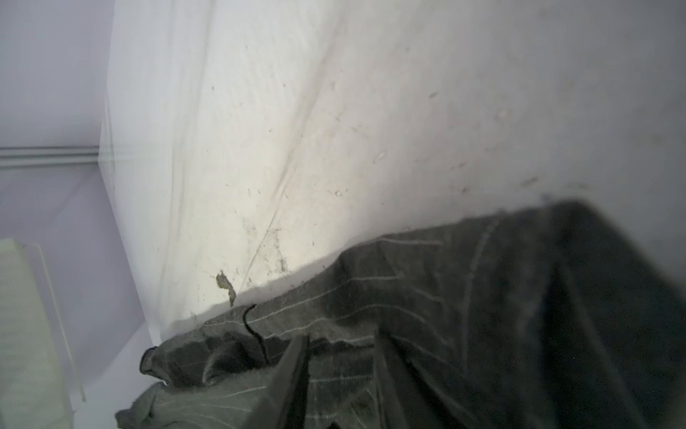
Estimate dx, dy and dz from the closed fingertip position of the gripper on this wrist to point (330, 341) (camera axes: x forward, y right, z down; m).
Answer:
(0.016, -0.003, 0.007)

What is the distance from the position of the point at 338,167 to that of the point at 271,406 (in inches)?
2.94

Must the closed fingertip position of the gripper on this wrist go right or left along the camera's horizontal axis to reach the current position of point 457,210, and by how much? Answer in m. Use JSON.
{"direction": "right", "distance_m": 0.036}

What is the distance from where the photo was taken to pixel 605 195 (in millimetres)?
52

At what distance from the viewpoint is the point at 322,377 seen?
11.0 centimetres

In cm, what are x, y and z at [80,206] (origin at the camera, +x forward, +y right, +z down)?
(51.9, -55.8, -0.4)

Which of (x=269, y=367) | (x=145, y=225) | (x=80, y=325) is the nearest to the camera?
(x=269, y=367)

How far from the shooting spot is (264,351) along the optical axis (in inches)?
6.07

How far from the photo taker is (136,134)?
0.28 meters

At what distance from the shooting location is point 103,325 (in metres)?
0.51

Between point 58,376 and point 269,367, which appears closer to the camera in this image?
point 269,367

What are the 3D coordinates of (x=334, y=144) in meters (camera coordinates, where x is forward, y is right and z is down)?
(0.097, -0.002, -0.024)

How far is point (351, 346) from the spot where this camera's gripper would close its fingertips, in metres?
0.01

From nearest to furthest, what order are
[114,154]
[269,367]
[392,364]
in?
1. [392,364]
2. [269,367]
3. [114,154]

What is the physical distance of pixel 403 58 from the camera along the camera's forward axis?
7.4 cm

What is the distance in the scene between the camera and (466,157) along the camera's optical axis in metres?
0.07

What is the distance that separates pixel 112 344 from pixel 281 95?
0.70m

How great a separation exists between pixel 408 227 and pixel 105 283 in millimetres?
707

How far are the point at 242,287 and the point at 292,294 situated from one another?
71mm

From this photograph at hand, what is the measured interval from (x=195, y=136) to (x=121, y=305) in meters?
0.58

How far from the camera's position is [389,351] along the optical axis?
81 millimetres

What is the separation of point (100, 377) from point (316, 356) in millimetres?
676

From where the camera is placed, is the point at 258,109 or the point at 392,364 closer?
the point at 392,364

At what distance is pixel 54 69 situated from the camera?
12.71 inches

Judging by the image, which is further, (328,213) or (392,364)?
(328,213)

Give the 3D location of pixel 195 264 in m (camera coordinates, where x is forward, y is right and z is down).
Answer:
(0.234, -0.140, 0.051)

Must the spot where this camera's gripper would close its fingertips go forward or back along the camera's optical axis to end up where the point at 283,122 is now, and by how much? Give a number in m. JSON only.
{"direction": "forward", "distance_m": 0.020}
